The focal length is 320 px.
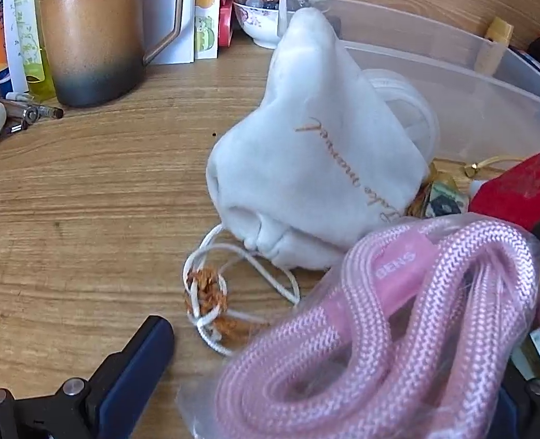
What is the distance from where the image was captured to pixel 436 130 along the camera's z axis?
152 millimetres

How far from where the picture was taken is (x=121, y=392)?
0.070 m

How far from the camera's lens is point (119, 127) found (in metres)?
0.207

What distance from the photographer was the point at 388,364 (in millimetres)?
72

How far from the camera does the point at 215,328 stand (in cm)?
11.8

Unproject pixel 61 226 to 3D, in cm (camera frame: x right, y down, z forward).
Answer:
(-11.5, 0.3, 14.8)

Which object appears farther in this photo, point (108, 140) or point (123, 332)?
point (108, 140)

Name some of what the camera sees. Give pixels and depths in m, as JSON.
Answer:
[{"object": "cluttered wooden desk", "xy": [62, 224], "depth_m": 0.149}]

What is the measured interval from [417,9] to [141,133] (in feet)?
1.290

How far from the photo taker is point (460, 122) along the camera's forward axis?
0.593 feet

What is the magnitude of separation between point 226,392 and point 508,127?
238 mm

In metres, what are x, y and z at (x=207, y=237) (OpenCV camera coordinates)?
(-0.029, 0.008, 0.147)

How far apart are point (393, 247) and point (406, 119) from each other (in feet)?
0.266

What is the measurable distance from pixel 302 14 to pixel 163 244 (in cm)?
11.6

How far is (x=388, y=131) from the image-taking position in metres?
0.133

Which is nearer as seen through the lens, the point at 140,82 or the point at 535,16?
the point at 140,82

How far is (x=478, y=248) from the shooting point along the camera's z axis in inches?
3.25

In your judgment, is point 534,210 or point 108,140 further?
point 108,140
